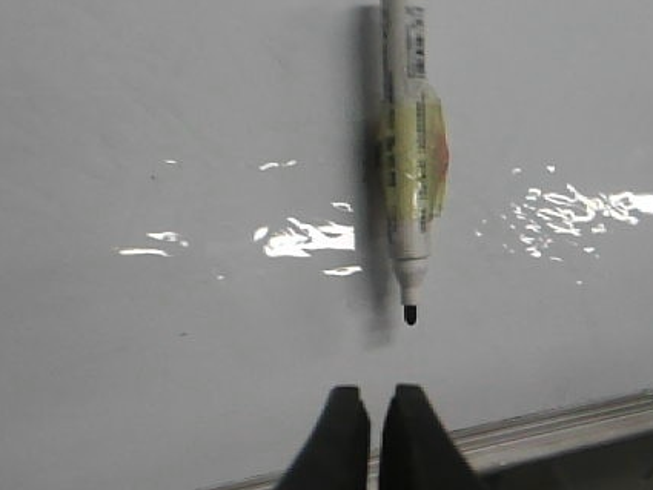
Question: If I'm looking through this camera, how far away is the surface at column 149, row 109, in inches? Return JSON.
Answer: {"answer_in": 10.4}

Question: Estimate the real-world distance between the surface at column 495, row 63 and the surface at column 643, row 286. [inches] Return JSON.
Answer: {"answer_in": 4.7}

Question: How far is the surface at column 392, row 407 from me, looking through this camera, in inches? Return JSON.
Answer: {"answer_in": 4.1}

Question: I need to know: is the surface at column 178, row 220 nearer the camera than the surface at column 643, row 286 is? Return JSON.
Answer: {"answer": true}

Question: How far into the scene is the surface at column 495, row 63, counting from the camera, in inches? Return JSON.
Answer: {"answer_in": 11.7}

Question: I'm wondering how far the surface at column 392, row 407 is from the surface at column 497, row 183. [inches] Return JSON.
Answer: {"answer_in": 8.4}

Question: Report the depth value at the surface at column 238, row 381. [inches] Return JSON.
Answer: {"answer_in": 11.0}

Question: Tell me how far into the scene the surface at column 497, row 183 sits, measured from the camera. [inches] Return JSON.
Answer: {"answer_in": 11.9}

